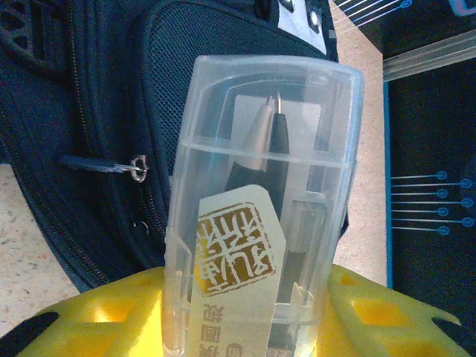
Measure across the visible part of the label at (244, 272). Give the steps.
Actual size ≈ 2.2 cm
Edge pixels: (193, 268), (280, 275)
Size in the image = √((280 − 193)² + (275 − 268)²) = 87 px
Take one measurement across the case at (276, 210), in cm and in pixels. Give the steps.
Actual size ≈ 4.5 cm
Edge pixels: (172, 197), (343, 219)
Size in the image = √((343 − 172)² + (219 − 197)²) = 172 px
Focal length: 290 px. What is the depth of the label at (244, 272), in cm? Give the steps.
Distance = focal length × actual size / size in the image = 290 × 2.2 / 87 = 7.3 cm
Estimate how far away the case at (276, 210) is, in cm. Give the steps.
Distance = focal length × actual size / size in the image = 290 × 4.5 / 172 = 7.6 cm
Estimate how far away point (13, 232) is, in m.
0.175
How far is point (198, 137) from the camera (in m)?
0.073
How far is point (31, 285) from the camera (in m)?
0.179
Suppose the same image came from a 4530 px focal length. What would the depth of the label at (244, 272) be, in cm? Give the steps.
Distance = focal length × actual size / size in the image = 4530 × 2.2 / 87 = 114.6 cm
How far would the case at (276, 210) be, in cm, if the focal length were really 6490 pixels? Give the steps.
Distance = focal length × actual size / size in the image = 6490 × 4.5 / 172 = 169.8 cm
